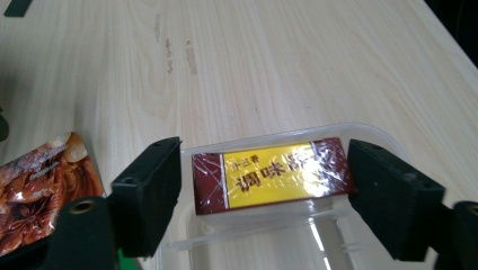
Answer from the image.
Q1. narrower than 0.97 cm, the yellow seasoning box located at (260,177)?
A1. no

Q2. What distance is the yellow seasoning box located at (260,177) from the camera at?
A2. roughly 92 mm

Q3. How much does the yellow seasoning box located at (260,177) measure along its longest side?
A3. roughly 55 mm

